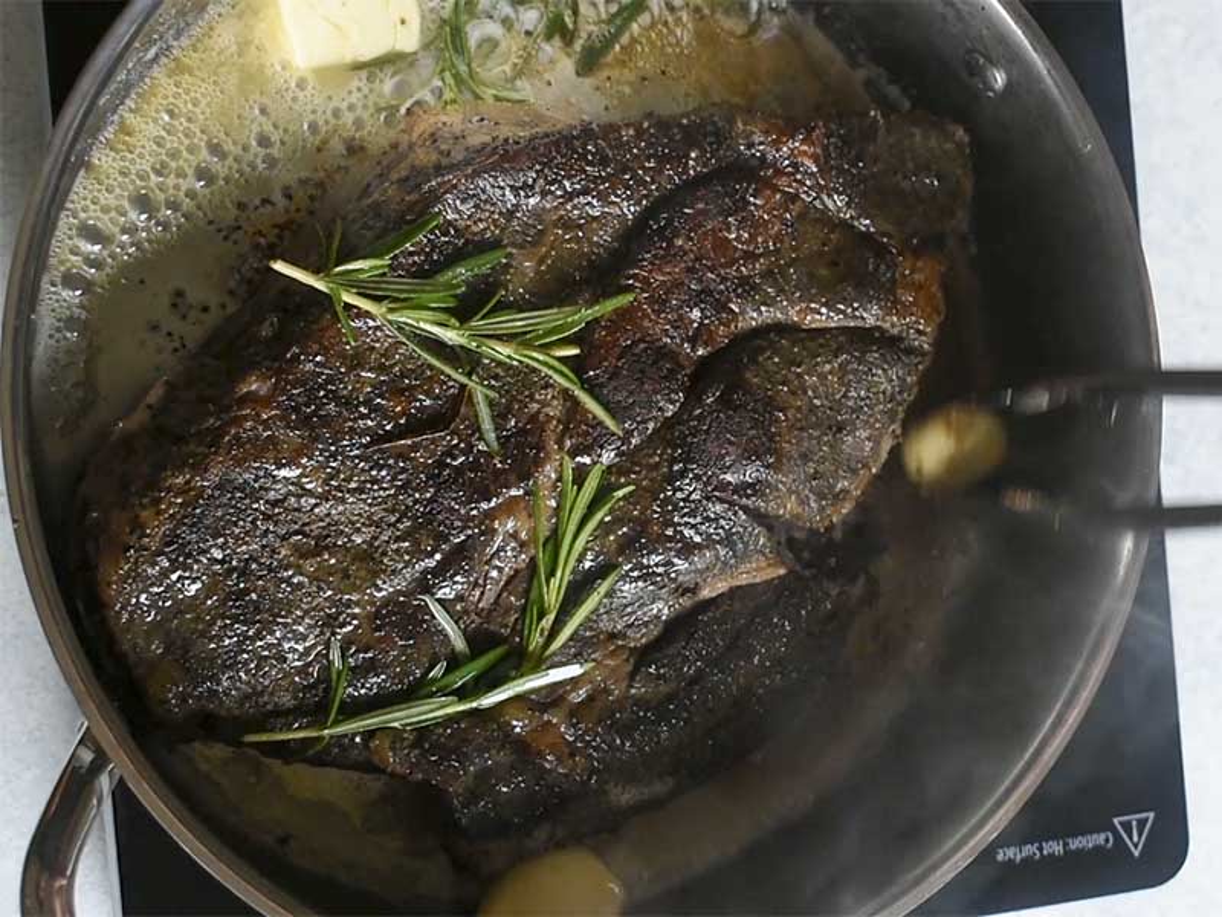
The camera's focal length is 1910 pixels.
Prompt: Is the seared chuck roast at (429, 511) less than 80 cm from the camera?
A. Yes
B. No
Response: A

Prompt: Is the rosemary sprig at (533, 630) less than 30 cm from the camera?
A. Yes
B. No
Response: B

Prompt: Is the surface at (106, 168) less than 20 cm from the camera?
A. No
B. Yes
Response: A

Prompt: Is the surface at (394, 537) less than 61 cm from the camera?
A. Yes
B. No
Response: A

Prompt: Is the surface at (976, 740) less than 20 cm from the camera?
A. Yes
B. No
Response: B

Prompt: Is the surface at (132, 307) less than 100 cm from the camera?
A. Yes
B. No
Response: A

